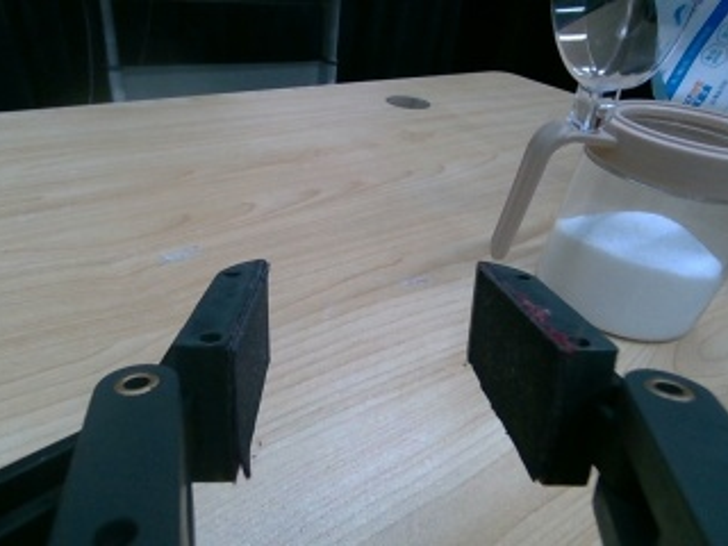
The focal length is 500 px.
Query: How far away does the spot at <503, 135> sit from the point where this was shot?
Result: 0.487 metres.
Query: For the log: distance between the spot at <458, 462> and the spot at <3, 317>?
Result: 0.199 metres.
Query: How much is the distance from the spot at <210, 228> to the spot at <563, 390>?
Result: 0.244 metres.
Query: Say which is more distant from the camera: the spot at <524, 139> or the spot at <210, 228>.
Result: The spot at <524, 139>.
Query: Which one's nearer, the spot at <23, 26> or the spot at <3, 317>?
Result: The spot at <3, 317>.
